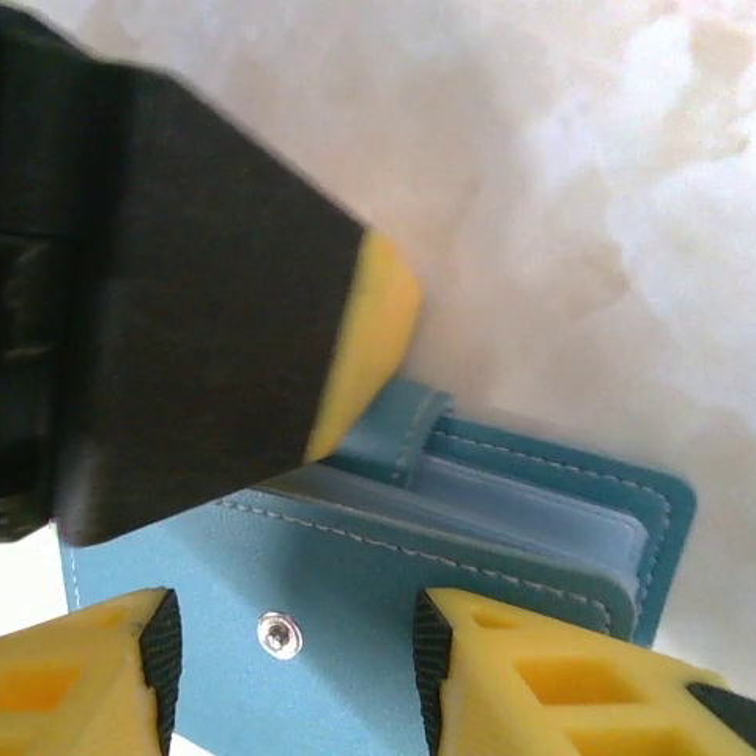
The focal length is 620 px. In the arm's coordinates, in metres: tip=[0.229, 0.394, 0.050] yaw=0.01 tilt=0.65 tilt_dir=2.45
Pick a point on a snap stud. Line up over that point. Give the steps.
Snap stud: pixel (281, 635)
Where the gripper would land: (308, 611)
Error right in the image ≈ -0.006 m
Error up in the image ≈ -0.006 m
Image right, in the arm's axes = (cos(yaw), sin(yaw)) = (cos(0.01), sin(0.01)) = (1.000, 0.010)
Image up, in the arm's axes = (-sin(yaw), cos(yaw)) = (-0.010, 1.000)
Move = error right * image right + error up * image up = -0.006 * (1.000, 0.010) + (-0.006) * (-0.010, 1.000) = (-0.006, -0.006) m
Goal = tip + move = (0.229, 0.394) + (-0.006, -0.006) = (0.223, 0.388) m
Distance to move = sqrt((-0.006)^2 + (-0.006)^2) = 0.008 m
Lined up before the move (within 0.02 m)? 0.008 < 0.02, so yes
